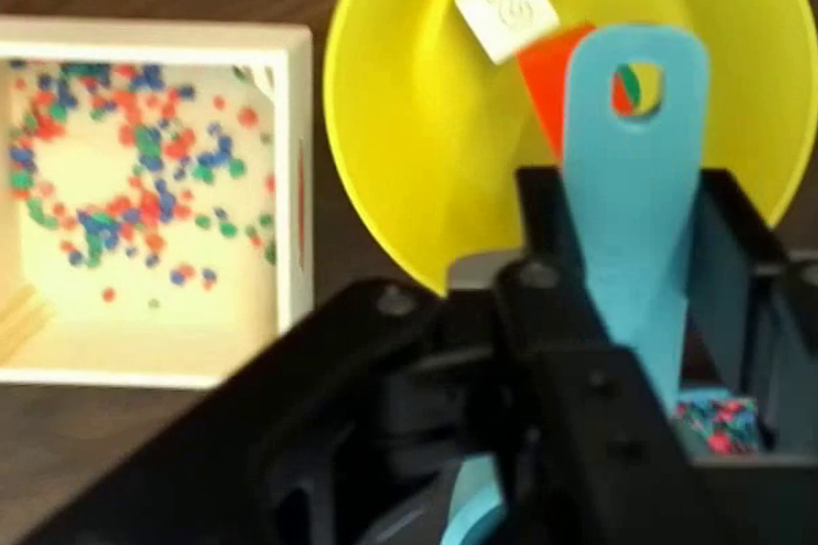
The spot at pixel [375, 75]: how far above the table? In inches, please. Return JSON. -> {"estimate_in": 0.9}
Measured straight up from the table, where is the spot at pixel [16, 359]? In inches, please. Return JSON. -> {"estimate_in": 2.1}
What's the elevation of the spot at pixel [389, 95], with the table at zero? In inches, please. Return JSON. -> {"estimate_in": 0.8}
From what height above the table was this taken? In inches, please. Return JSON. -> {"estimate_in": 16.2}
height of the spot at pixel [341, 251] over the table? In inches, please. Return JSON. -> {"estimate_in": 0.0}
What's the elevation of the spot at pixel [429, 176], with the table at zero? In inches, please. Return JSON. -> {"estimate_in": 0.8}
